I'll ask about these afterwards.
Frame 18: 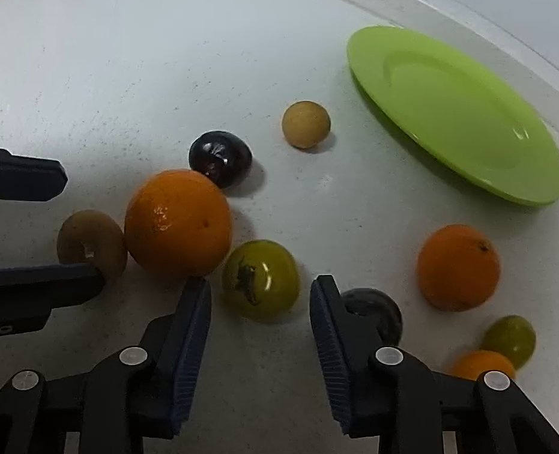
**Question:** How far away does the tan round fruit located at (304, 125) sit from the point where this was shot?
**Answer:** 185 mm

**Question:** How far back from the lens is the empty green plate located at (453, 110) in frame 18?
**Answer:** 267 mm

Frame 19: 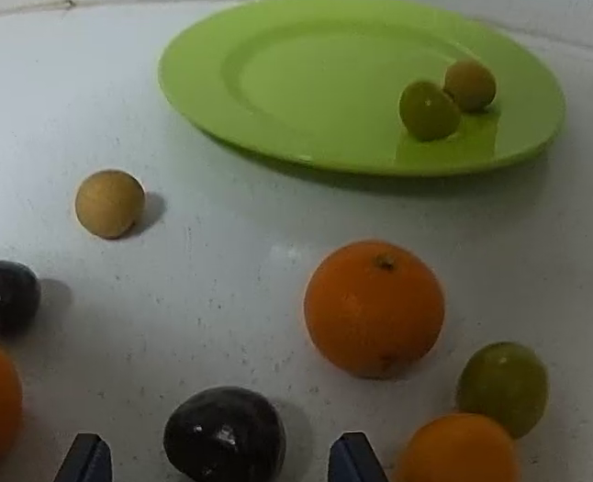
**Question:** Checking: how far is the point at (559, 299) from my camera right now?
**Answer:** 192 mm

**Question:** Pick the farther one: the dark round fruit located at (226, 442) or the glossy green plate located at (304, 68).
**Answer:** The glossy green plate

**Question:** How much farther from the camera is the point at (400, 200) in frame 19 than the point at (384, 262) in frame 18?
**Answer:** 60 mm

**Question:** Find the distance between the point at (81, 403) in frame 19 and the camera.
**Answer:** 154 mm

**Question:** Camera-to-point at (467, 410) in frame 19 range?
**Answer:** 143 mm

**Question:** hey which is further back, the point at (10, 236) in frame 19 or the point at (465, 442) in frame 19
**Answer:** The point at (10, 236) in frame 19

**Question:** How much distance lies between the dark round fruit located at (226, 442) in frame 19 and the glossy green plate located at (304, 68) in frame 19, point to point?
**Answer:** 236 mm

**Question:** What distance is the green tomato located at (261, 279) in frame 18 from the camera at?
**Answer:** 122 mm

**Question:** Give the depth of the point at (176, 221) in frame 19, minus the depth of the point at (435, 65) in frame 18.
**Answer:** -90 mm

